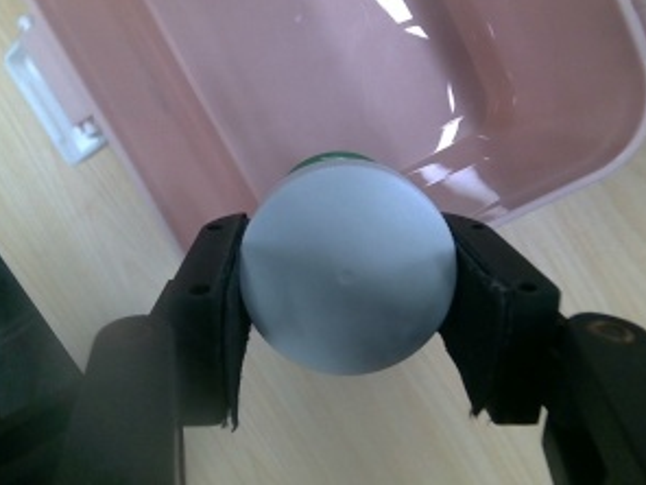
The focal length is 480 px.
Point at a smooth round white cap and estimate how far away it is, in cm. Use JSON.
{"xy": [348, 250], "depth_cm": 7.9}
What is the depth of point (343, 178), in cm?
8.0
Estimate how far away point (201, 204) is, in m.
0.199
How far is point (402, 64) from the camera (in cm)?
26.0
